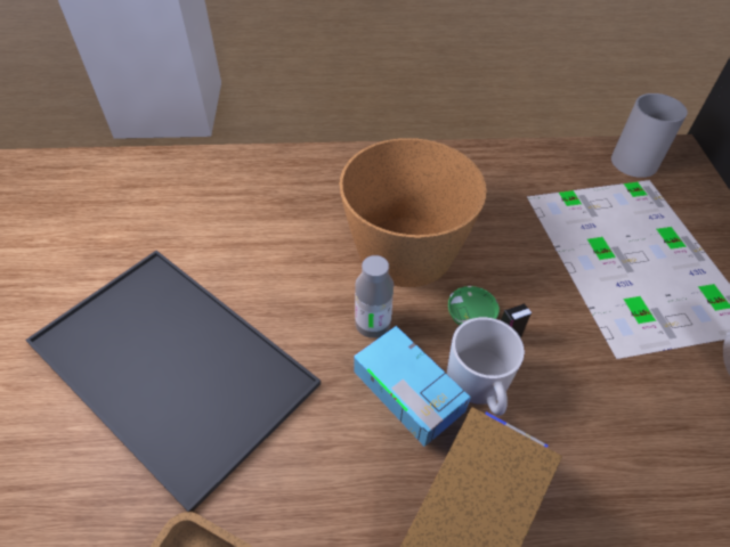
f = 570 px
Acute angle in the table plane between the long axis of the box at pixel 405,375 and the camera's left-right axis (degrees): 50 degrees
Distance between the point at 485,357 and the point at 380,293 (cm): 15.8 cm
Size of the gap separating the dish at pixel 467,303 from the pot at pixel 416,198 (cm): 3.1 cm
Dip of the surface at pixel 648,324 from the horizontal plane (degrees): 0 degrees
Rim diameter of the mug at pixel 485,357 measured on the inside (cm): 7.4 cm
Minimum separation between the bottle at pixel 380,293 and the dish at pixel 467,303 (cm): 7.6 cm
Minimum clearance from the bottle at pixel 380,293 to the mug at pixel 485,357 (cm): 8.5 cm
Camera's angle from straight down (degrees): 39 degrees
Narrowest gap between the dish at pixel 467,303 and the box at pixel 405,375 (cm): 7.8 cm
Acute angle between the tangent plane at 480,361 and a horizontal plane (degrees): 0 degrees
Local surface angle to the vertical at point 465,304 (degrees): 90 degrees
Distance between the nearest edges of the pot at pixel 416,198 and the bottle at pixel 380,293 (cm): 2.7 cm
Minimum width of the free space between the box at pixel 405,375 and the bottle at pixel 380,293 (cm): 1.7 cm
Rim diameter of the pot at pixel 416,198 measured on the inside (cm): 17.7 cm
